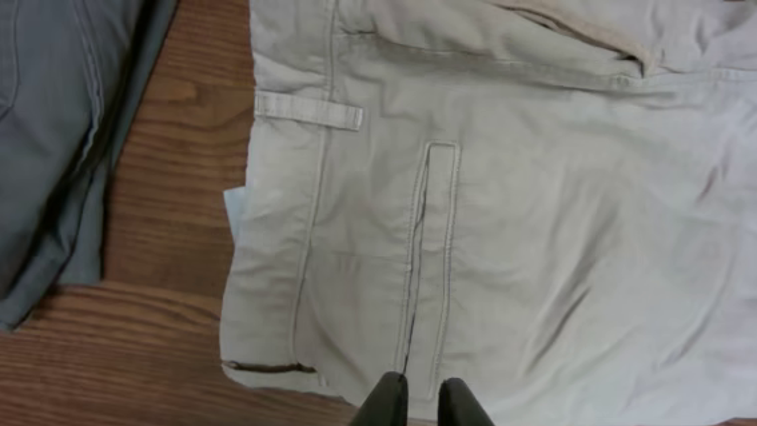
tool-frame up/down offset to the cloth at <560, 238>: 3.3 cm down.
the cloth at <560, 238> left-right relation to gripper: Right.
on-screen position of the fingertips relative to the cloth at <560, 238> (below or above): Below.
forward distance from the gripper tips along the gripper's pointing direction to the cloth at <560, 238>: 14.7 cm.
